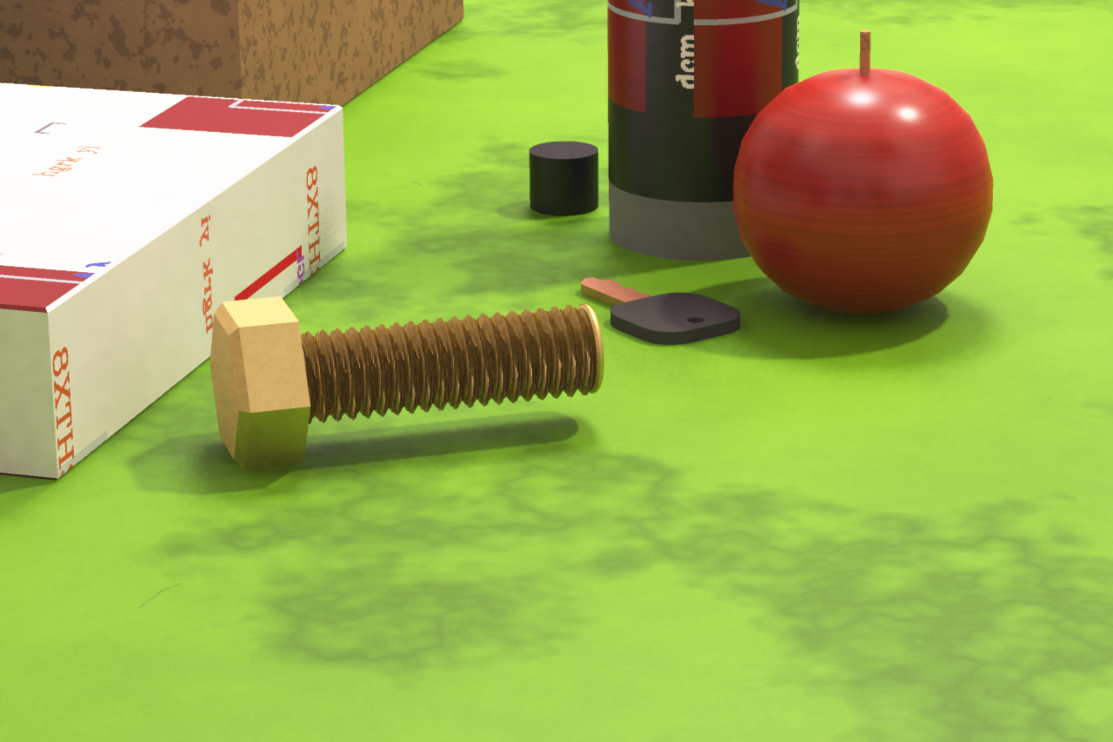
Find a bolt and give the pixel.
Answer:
(383, 369)

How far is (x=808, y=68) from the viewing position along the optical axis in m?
1.039

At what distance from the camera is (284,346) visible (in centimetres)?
70.3

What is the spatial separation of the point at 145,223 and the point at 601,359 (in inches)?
4.23

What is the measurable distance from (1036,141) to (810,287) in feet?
0.609

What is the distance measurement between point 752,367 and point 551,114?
0.235 meters

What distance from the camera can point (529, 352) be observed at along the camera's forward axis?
2.372 feet

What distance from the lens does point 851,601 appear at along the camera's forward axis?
64.1 centimetres

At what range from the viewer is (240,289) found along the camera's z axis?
79.5 cm

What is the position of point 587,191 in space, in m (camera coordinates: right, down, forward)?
(0.008, -0.047, 0.889)

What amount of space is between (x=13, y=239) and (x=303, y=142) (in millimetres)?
105

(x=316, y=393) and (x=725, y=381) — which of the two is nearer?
(x=316, y=393)

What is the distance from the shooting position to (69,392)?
0.708 m

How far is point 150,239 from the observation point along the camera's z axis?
74.3 centimetres

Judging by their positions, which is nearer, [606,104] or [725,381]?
[725,381]

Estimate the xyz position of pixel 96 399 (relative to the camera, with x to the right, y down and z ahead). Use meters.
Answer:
(-0.097, 0.006, 0.721)

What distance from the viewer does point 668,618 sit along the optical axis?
24.99 inches

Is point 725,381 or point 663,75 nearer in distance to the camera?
point 725,381

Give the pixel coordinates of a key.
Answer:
[663,314]
